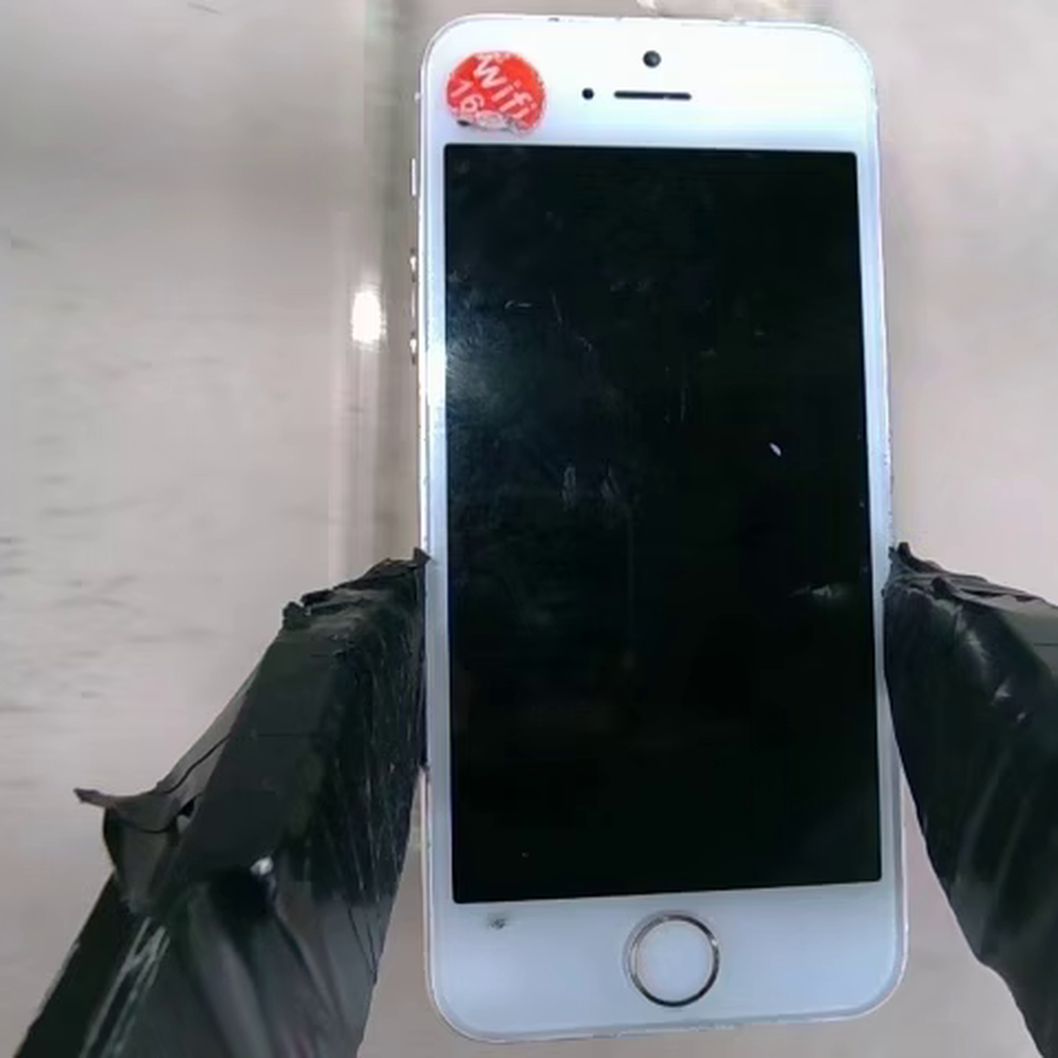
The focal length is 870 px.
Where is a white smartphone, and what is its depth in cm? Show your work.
Pixel: (651, 532)
Endpoints: (421, 529), (888, 519)
Size in the image = sqrt((888 - 421)**2 + (529 - 519)**2) = 467 px
True size ~ 5.2 cm
Distance from the camera = focal length * true size / size in the image = 870 * 5.2 / 467 = 9.7 cm
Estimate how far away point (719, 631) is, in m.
0.10
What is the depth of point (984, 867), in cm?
7.4
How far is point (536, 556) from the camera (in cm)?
9.5
